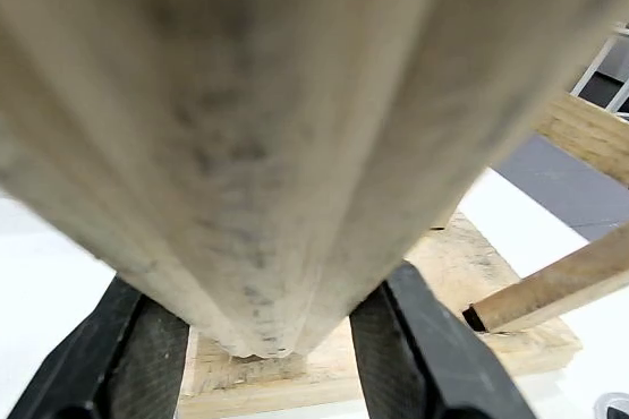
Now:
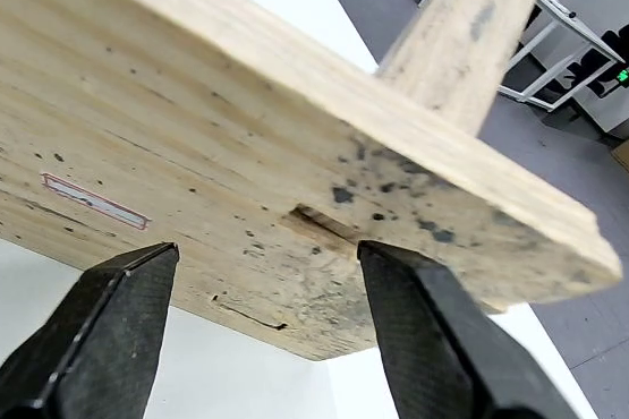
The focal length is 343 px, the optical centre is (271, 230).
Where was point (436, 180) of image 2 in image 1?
moved
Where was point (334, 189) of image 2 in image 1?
moved
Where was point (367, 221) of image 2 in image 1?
moved
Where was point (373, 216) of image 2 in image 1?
moved
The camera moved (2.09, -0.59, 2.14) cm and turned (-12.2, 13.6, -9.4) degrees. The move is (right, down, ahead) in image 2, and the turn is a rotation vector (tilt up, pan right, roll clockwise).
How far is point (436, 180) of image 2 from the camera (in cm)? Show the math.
Match in image 1: it moved, so can't triangulate
Depth ≈ 7.3 cm
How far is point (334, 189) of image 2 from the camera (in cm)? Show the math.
Match in image 1: it moved, so can't triangulate
Depth ≈ 8.3 cm
